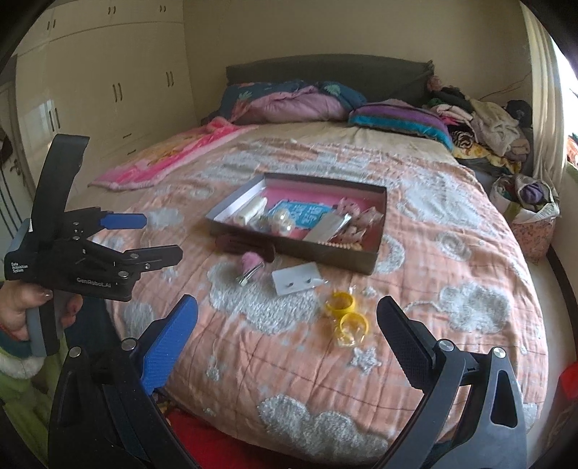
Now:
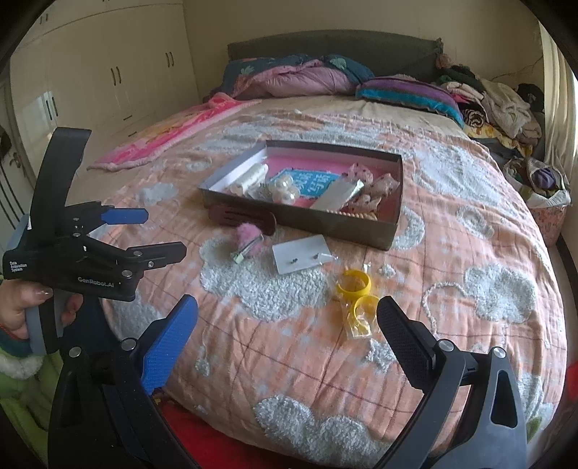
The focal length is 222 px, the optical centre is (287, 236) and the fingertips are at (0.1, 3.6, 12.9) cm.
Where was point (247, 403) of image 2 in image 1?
[252, 403]
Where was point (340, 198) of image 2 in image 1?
[330, 230]
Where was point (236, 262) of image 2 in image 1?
[241, 285]
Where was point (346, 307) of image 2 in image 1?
[334, 322]
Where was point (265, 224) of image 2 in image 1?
[265, 253]
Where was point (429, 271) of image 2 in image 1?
[406, 292]
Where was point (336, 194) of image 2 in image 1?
[326, 226]
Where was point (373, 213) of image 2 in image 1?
[358, 243]
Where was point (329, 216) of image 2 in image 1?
[320, 247]
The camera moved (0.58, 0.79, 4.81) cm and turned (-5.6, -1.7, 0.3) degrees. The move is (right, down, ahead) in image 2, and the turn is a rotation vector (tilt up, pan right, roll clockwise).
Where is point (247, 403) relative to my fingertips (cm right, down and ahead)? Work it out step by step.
Same point in image 1: (252, 403)
Lens distortion: too large to triangulate
Estimated depth ≈ 16.3 cm
Right of the camera ≈ -3.8 cm
Down from the camera ≈ 15.8 cm
From the fingertips = (right, down, depth) - fingertips = (-3.8, 15.8, 16.3) - (0.1, 3.6, 12.9) = (-3.9, 12.2, 3.4) cm
Between the fingers? no
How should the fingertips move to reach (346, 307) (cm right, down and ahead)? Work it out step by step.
Same point in image 1: (334, 322)
Lens distortion: small
With the camera's turn undone = (334, 322) rotated by (5.6, 1.7, -0.3) degrees = (340, 298)
Parallax in y = 298 - 307 = -9 px, too small to triangulate
Estimated depth ≈ 20.4 cm
Right of the camera ≈ 5.8 cm
Down from the camera ≈ 7.0 cm
From the fingertips = (right, down, depth) - fingertips = (5.8, 7.0, 20.4) - (0.1, 3.6, 12.9) = (5.7, 3.4, 7.5) cm
Between the fingers? no
